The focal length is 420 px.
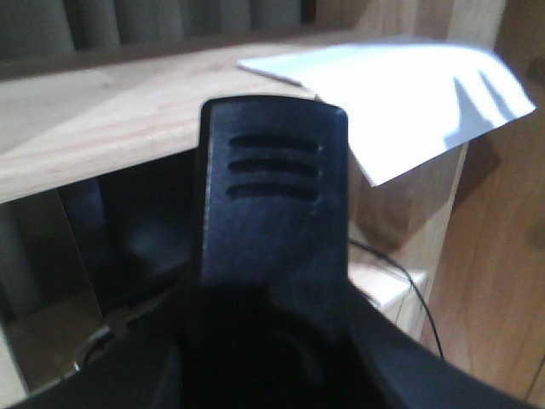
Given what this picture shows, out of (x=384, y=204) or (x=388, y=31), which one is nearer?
(x=388, y=31)

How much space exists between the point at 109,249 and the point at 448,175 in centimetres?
48.9

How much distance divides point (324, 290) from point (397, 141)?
30.9 cm

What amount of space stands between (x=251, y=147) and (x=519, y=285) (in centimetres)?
78.0

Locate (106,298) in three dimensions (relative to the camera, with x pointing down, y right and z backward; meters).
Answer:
(0.153, -0.210, -0.570)

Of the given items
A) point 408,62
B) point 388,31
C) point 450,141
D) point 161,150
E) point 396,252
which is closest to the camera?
point 161,150

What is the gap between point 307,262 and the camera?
0.280ft

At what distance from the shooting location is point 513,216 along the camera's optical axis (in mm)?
685

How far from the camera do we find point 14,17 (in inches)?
20.98

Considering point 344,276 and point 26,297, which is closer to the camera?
point 344,276

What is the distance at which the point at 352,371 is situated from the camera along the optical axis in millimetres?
71

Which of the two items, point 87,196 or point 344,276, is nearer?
point 344,276

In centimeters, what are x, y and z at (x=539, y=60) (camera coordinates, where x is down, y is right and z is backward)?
(-17.6, 39.2, -59.5)

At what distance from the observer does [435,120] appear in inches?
15.79

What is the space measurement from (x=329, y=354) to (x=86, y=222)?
52.5 centimetres

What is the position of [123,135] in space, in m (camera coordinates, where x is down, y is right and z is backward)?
(-0.033, -0.091, -0.275)

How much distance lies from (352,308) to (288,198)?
2.5 cm

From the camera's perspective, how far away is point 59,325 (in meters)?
0.57

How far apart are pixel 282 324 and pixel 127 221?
52.9 centimetres

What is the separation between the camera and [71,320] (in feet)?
1.88

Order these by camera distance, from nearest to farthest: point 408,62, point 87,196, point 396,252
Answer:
point 408,62, point 87,196, point 396,252

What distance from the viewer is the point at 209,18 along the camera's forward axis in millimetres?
694

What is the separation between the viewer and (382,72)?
0.42m
